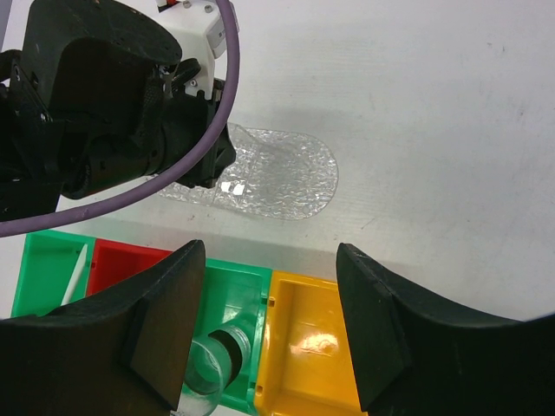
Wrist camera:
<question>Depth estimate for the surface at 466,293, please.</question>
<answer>around 38.0 cm</answer>
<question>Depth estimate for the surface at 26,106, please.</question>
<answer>around 18.3 cm</answer>
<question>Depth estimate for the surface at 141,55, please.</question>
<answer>around 17.3 cm</answer>
